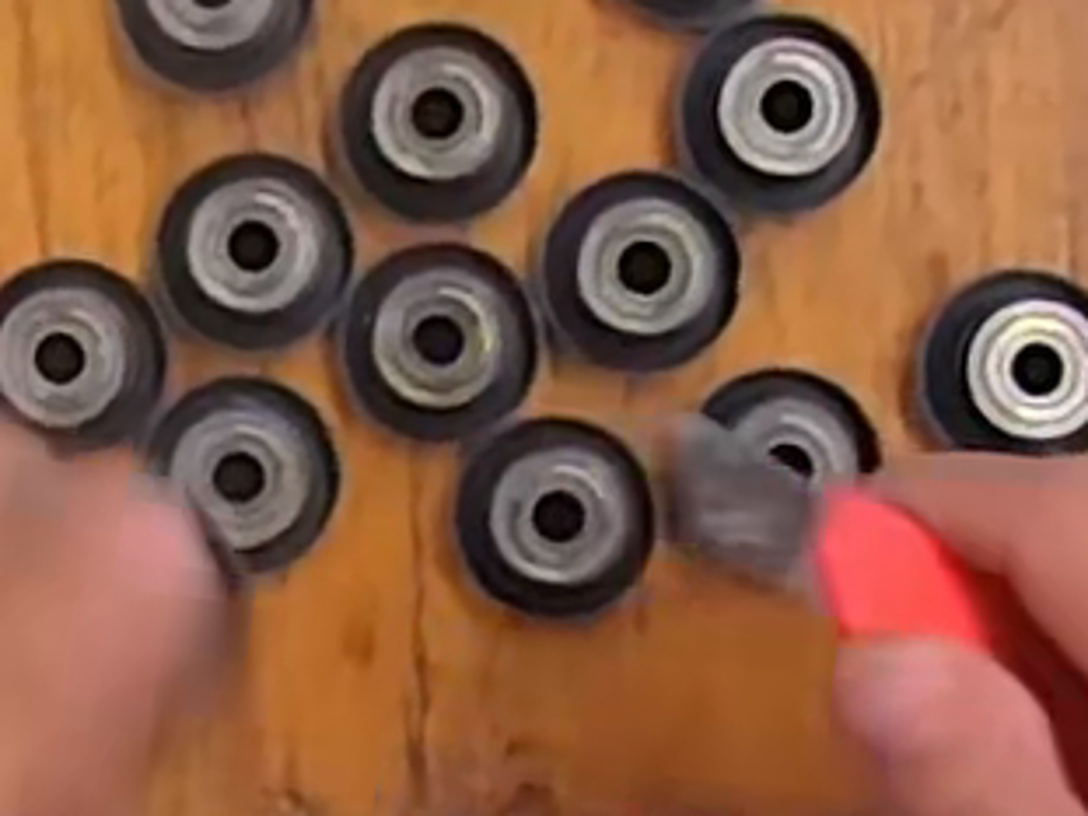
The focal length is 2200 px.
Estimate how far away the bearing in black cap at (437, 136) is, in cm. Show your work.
Endpoints: (337, 123), (538, 123)
True span ≈ 3.3 cm
Apparent span = 538 − 337 = 201 px
Depth = focal length × true span ÷ apparent span = 2200 × 3.3 ÷ 201 = 36.1 cm
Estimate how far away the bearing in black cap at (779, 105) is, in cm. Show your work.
Endpoints: (678, 116), (881, 116)
True span ≈ 3.3 cm
Apparent span = 881 − 678 = 203 px
Depth = focal length × true span ÷ apparent span = 2200 × 3.3 ÷ 203 = 35.8 cm
